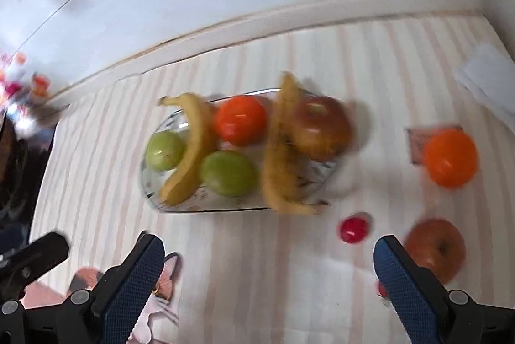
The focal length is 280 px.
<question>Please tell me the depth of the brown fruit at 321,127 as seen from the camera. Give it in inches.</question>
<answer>10.0</answer>
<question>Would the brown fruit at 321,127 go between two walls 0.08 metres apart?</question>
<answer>yes</answer>
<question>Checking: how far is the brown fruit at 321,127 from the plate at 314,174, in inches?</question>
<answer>2.7</answer>
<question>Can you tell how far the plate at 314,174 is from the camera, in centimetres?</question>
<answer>30.4</answer>
